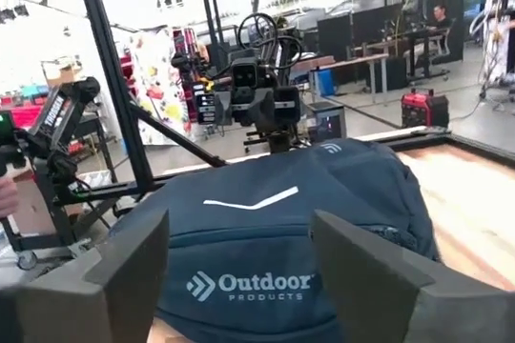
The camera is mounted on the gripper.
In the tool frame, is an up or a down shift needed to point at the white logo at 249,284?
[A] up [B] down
B
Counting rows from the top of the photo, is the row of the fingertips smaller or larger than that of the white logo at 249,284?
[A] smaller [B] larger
A
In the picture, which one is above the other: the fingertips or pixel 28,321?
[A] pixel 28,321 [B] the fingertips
B
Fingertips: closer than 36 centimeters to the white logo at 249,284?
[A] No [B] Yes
B
